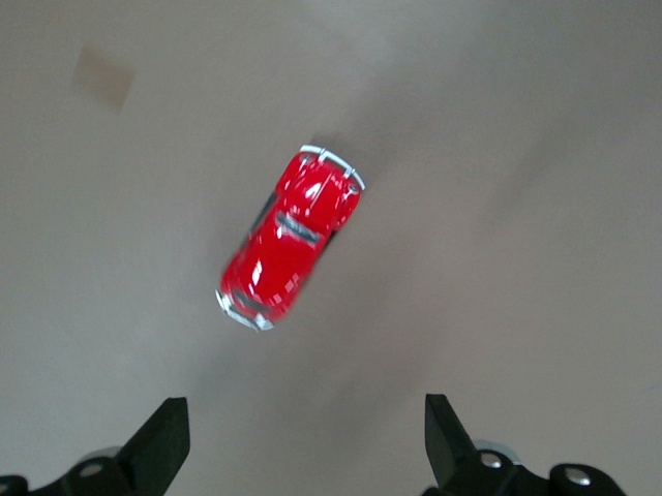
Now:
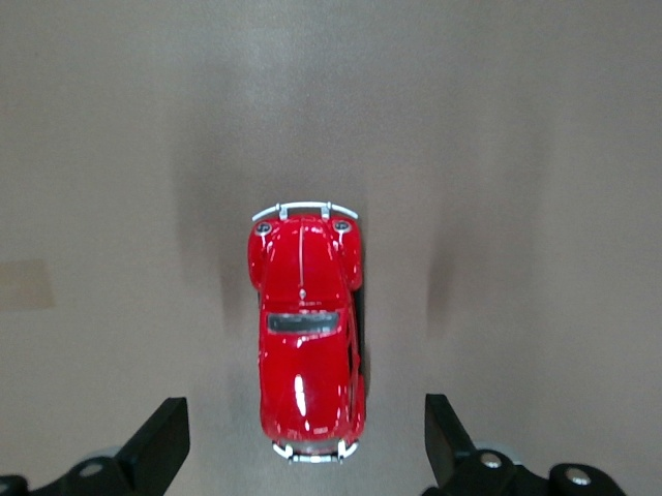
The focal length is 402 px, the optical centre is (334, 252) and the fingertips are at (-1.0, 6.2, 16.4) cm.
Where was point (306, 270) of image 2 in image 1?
[318, 201]
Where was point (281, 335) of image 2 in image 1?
[278, 227]
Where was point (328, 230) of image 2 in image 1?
[343, 186]
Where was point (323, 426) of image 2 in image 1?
[260, 296]
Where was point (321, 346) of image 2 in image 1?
[295, 249]
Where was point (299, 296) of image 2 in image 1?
[304, 213]
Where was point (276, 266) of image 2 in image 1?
[300, 187]
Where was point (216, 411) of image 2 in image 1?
[197, 242]
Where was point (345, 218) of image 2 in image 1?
[357, 185]
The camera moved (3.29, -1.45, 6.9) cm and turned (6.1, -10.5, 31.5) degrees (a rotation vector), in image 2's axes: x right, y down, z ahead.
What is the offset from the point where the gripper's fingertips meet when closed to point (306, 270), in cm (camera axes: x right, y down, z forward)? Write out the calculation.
Same point in image 1: (318, 201)
Lens distortion: small
Without the rotation = (318, 201) rotated by (-6.1, 10.5, -31.5) degrees = (375, 238)
Shift in x = 375 - 306 = 69 px
Pixels from centre = 375 - 334 = 41 px
Depth = (focal length * move right - pixels from centre * move ahead) / shift = (402 * 3.29 - 41 * 6.9) / 69 = (1322.58 - 282.9) / 69 = 1039.68 / 69 = 15.1 cm
Right of the camera = (x - centre x) * depth / focal length = (306 - 334) * 15.1 / 402 = -1.1 cm
Down from the camera = (y - centre y) * depth / focal length = (270 - 252) * 15.1 / 402 = 0.7 cm
From the fingertips = (right, down, depth) - fingertips = (-1.1, 0.7, 15.1) - (-1.0, 6.2, 16.4) = (-0.1, -5.5, -1.3) cm
Between the fingers? no
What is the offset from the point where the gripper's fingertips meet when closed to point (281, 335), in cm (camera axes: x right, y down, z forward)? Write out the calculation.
Same point in image 1: (278, 227)
Lens distortion: small
Without the rotation = (278, 227) rotated by (-6.1, 10.5, -31.5) degrees = (355, 281)
Shift in x = 355 - 281 = 74 px
Pixels from centre = 355 - 334 = 21 px
Depth = (focal length * move right - pixels from centre * move ahead) / shift = (402 * 3.29 - 21 * 6.9) / 74 = (1322.58 - 144.9) / 74 = 1177.68 / 74 = 15.9 cm
Right of the camera = (x - centre x) * depth / focal length = (281 - 334) * 15.9 / 402 = -2.1 cm
Down from the camera = (y - centre y) * depth / focal length = (335 - 252) * 15.9 / 402 = 3.3 cm
From the fingertips = (right, down, depth) - fingertips = (-2.1, 3.3, 15.9) - (-1.0, 6.2, 16.4) = (-1.1, -2.9, -0.5) cm
Between the fingers? no
